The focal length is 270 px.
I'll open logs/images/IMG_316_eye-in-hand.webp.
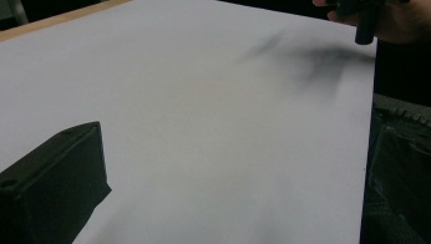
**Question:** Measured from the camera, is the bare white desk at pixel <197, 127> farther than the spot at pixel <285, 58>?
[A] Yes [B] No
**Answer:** B

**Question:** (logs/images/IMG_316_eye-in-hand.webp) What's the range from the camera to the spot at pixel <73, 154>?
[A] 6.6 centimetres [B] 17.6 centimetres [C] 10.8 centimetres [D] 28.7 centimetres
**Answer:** A

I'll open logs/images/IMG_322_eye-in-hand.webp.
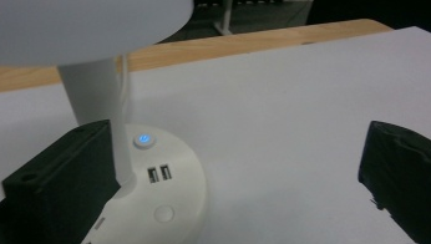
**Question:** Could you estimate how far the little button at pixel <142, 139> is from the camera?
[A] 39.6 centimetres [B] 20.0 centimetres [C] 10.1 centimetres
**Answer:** B

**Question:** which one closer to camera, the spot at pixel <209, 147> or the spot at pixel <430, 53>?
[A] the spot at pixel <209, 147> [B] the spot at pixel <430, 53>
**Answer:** A

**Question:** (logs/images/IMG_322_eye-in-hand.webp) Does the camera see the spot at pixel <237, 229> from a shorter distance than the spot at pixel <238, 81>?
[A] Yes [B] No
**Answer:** A

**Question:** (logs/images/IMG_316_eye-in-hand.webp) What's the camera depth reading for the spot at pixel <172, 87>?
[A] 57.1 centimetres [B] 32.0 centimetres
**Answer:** B

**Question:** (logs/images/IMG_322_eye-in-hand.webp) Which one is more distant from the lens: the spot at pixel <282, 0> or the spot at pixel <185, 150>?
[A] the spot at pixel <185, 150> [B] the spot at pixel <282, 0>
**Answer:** B

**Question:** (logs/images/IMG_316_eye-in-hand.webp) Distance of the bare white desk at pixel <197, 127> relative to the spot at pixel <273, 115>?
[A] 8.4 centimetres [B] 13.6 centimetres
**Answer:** A

